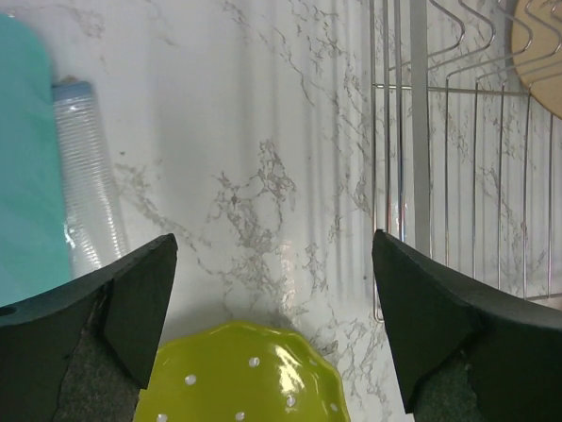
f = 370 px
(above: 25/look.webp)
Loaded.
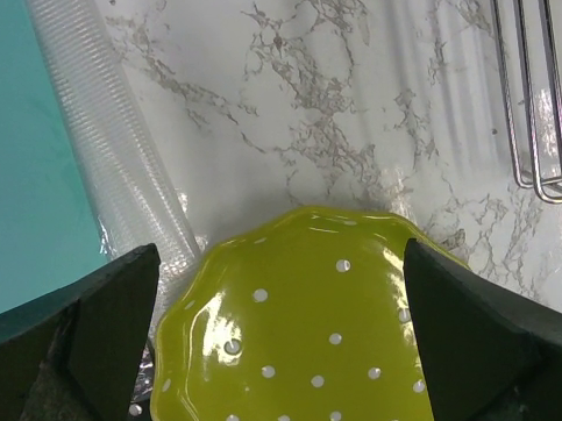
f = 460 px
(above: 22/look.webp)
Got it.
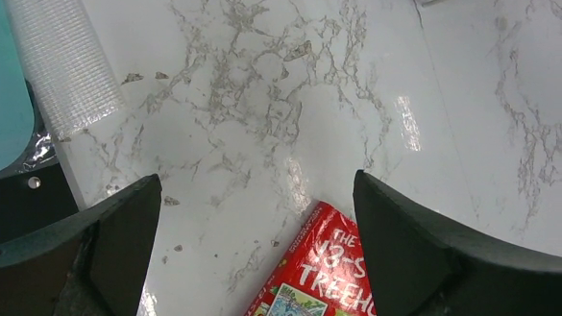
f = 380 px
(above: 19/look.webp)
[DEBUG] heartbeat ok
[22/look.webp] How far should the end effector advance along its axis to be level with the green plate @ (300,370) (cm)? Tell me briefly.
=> 1.1 cm in the pointing direction.
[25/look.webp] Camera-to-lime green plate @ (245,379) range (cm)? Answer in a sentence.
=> It's about 29.0 cm away.
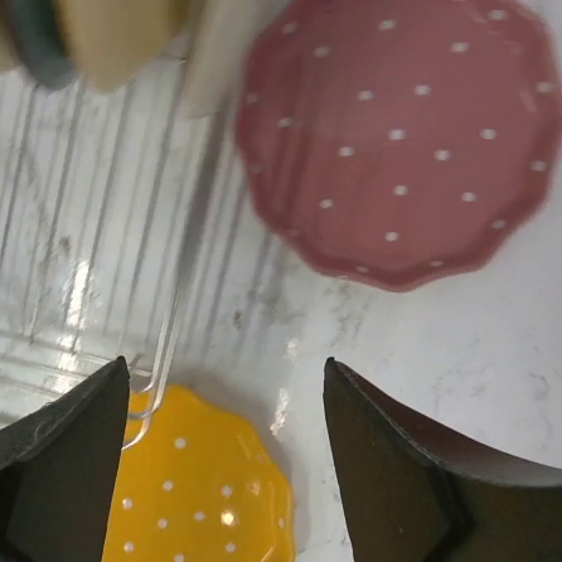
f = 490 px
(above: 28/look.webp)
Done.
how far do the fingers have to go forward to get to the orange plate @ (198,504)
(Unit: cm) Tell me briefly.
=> Around 3.4 cm to go.
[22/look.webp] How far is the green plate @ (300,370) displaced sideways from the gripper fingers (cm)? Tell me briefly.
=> Maybe 1.1 cm to the right.
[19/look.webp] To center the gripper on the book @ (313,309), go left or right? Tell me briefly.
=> My answer: right.
